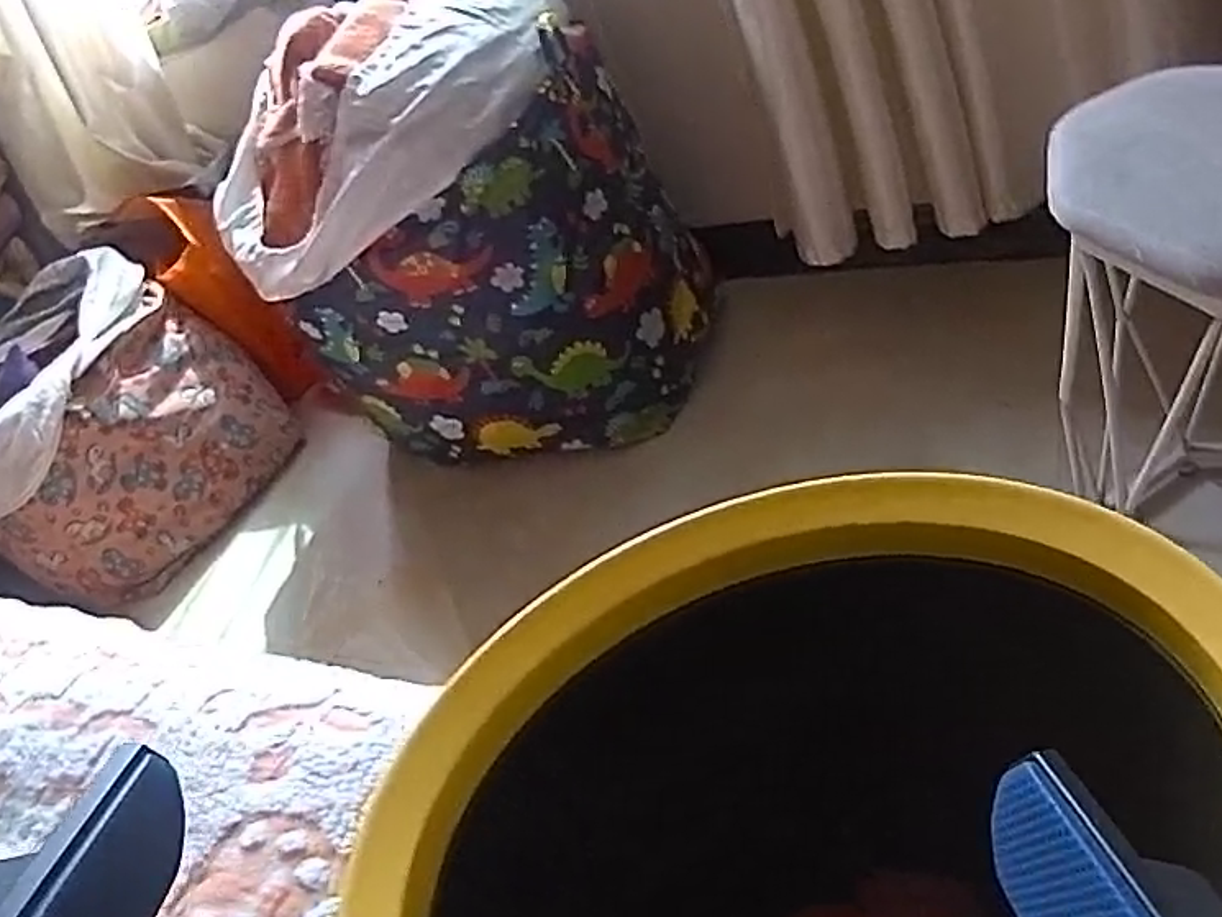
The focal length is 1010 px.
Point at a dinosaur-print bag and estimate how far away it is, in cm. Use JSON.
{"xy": [535, 305], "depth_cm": 112.3}
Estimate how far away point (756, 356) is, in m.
1.303
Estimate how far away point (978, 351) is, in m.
1.157
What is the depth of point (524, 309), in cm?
112.2
